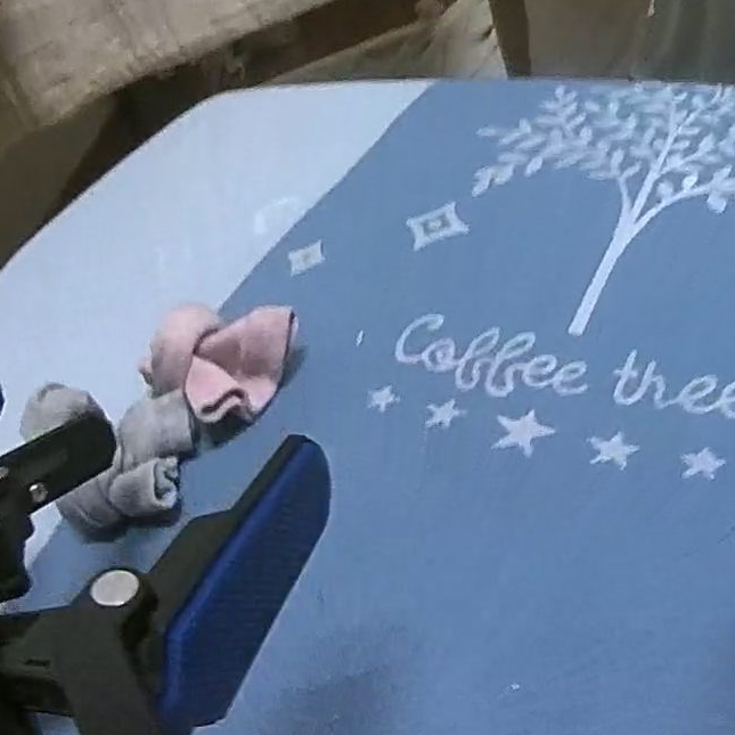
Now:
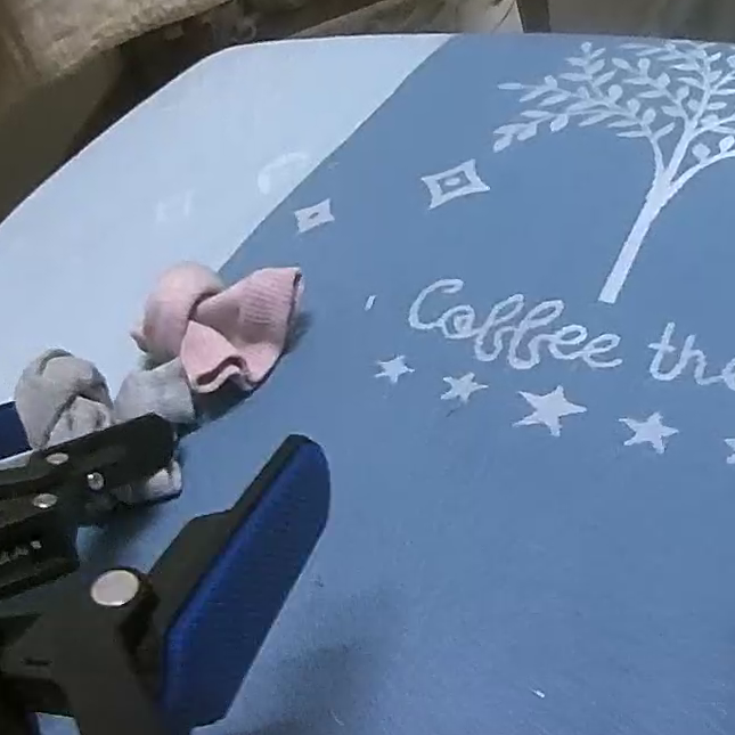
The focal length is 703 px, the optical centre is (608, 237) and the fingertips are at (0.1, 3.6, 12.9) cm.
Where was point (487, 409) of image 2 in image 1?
[466, 433]
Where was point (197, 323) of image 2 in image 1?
[201, 358]
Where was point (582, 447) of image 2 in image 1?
[553, 466]
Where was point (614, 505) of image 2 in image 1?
[583, 519]
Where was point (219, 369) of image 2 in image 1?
[222, 401]
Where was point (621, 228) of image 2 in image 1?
[589, 264]
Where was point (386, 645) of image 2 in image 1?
[379, 655]
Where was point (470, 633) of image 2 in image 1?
[453, 640]
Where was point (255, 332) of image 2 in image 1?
[255, 366]
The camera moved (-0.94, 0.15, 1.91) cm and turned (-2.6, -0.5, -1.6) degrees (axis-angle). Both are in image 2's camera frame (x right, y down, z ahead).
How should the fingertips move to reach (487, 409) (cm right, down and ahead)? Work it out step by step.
In image 1: (466, 433)
Lens distortion: too large to triangulate
Estimated depth ≈ 19.7 cm
Right of the camera ≈ -3.5 cm
Down from the camera ≈ 5.0 cm
Offset = (right, down, depth) − fingertips = (-3.5, 5.0, 19.7) − (0.1, 3.6, 12.9) = (-3.6, 1.4, 6.8) cm
Would the fingertips close on that exact spot? no
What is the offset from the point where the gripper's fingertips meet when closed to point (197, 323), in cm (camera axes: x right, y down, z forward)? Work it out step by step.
In image 1: (201, 358)
Lens distortion: too large to triangulate
Estimated depth ≈ 20.6 cm
Right of the camera ≈ -13.8 cm
Down from the camera ≈ 2.9 cm
Offset = (right, down, depth) − fingertips = (-13.8, 2.9, 20.6) − (0.1, 3.6, 12.9) = (-13.9, -0.7, 7.7) cm
Would the fingertips close on that exact spot? no
